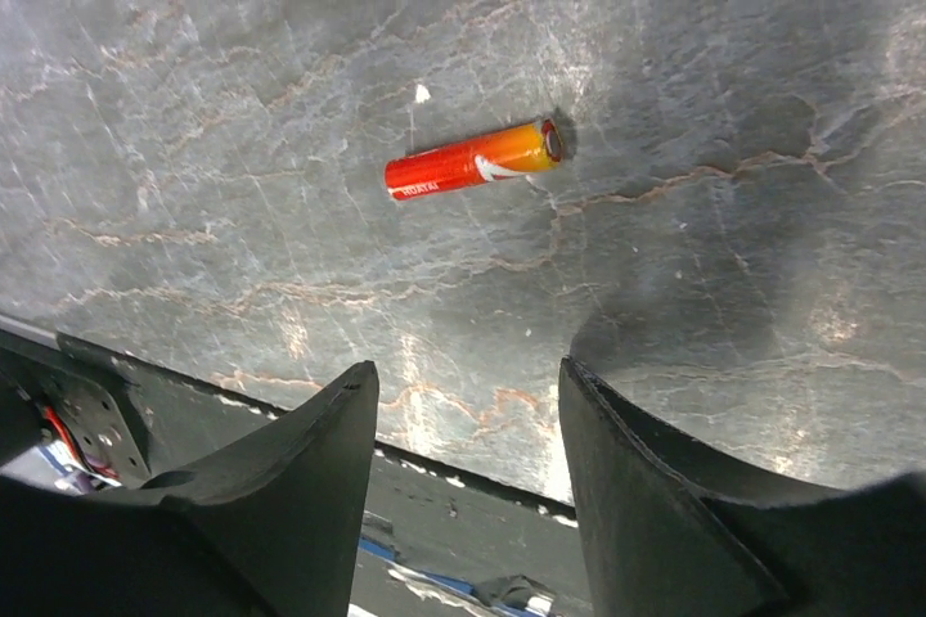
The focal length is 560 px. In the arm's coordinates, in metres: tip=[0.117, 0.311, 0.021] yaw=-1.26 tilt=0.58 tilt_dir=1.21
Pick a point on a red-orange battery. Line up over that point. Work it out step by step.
Red-orange battery: pixel (518, 151)
Spot straight below the gripper: (490, 347)
Error right in the picture ≈ 0.009 m
Error up in the picture ≈ 0.059 m
Picture right, in the arm's axes = (cos(yaw), sin(yaw)) = (cos(-1.26), sin(-1.26)) = (0.306, -0.952)
Picture up, in the arm's axes = (-sin(yaw), cos(yaw)) = (0.952, 0.306)
Move = error right × picture right + error up × picture up = 0.009 × (0.306, -0.952) + 0.059 × (0.952, 0.306) = (0.059, 0.009) m
Goal = tip + move = (0.117, 0.311) + (0.059, 0.009) = (0.176, 0.320) m
Distance to move = √(0.059² + 0.009²) = 0.060 m
Lined up before the move (within 0.02 m)? 0.060 ≥ 0.02, so no
